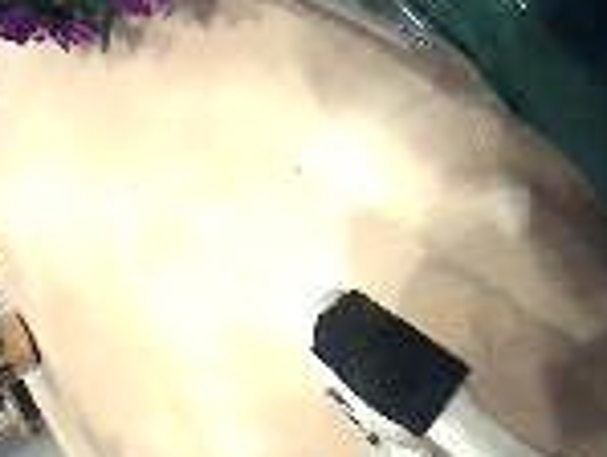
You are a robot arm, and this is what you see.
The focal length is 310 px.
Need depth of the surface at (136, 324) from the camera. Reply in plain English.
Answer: The z-distance from the camera to the surface at (136, 324) is 16.4 centimeters.
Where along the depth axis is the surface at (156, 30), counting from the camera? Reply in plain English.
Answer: From where the picture was taken, the surface at (156, 30) is about 12.1 centimeters away.
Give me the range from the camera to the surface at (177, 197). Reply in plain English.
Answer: Along the camera's viewing axis, the surface at (177, 197) is 13.1 centimeters out.
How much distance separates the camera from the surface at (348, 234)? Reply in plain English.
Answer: Along the camera's viewing axis, the surface at (348, 234) is 10.1 centimeters out.
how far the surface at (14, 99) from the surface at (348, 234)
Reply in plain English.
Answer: Taking depth into account, the surface at (14, 99) and the surface at (348, 234) are 32.8 centimeters apart.
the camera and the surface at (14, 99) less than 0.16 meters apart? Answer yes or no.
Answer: No
